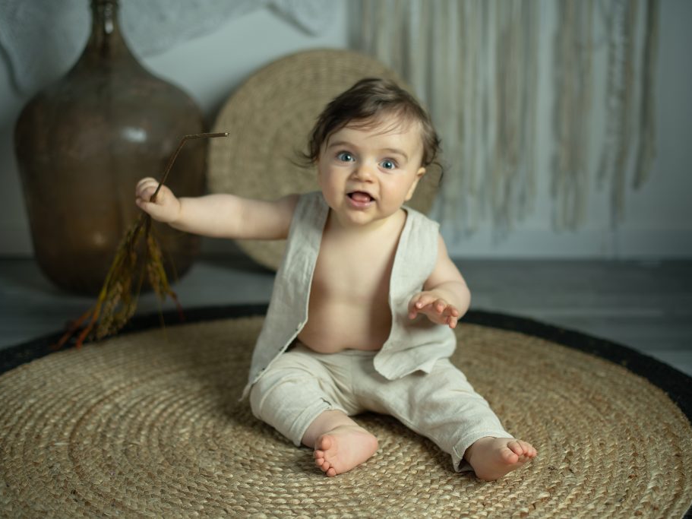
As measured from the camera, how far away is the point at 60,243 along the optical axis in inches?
60.7

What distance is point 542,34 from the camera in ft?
5.84

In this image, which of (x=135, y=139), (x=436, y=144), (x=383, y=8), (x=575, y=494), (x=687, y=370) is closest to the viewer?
(x=575, y=494)

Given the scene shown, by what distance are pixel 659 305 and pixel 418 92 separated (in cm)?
74

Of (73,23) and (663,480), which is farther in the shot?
(73,23)

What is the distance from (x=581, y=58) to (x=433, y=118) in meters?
0.38

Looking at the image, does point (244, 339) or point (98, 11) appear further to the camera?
point (98, 11)

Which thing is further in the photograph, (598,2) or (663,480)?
(598,2)

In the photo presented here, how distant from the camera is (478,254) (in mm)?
1926

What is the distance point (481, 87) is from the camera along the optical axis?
71.0 inches

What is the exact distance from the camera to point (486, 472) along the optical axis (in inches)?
31.1

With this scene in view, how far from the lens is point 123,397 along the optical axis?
40.1 inches

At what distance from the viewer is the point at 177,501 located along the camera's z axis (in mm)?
766

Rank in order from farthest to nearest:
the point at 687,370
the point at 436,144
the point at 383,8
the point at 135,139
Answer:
1. the point at 383,8
2. the point at 135,139
3. the point at 687,370
4. the point at 436,144

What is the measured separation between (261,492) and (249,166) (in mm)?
1062

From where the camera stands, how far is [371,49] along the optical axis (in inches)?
70.7

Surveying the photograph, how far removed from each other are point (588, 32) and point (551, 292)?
64cm

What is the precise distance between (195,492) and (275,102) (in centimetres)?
112

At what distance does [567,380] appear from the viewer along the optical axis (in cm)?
108

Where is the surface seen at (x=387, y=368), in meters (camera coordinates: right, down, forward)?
(0.05, 0.14, 0.94)

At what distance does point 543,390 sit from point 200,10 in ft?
4.01

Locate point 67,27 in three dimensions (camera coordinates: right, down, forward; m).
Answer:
(-0.65, -0.54, 1.74)

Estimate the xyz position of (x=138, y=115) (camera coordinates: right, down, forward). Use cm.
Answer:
(-42, -29, 150)
